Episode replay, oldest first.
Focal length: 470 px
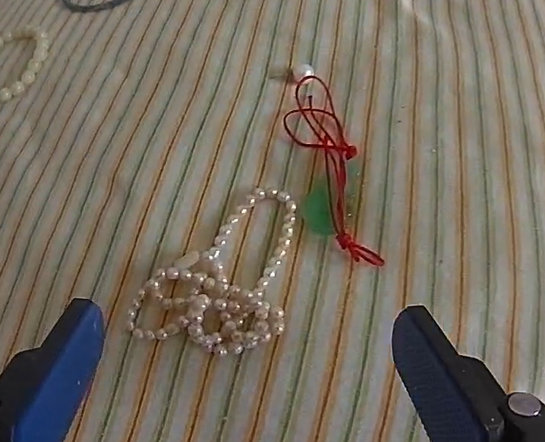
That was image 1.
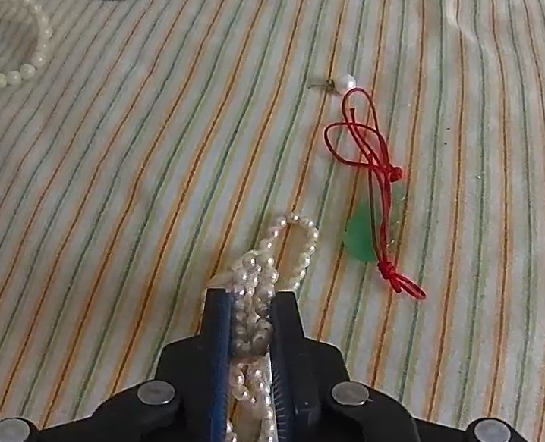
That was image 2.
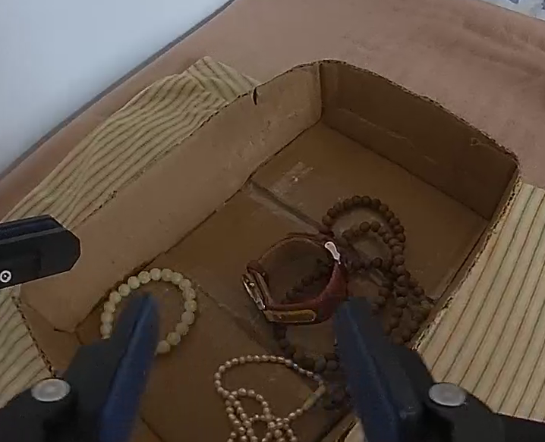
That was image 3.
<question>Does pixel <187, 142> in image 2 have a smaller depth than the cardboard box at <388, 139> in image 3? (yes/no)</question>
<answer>Yes.</answer>
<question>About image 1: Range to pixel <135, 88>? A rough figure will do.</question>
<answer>199 millimeters.</answer>
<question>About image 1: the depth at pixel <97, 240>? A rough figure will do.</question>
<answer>167 millimeters.</answer>
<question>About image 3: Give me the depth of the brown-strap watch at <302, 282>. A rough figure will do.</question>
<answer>277 millimeters.</answer>
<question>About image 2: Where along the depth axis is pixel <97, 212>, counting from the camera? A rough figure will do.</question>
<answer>162 millimeters.</answer>
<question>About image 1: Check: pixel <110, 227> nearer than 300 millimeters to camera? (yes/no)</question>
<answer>Yes.</answer>
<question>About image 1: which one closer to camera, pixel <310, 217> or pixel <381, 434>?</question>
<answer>Pixel <381, 434>.</answer>
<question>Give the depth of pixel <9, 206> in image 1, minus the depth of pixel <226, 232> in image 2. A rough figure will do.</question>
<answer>24 millimeters.</answer>
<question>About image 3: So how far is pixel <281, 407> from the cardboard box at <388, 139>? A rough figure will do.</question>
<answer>195 millimeters.</answer>
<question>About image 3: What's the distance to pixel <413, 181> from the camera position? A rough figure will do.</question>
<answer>318 millimeters.</answer>
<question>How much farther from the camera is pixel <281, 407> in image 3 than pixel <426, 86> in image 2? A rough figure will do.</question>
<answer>61 millimeters.</answer>
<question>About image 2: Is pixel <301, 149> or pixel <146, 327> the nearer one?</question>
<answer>Pixel <146, 327>.</answer>
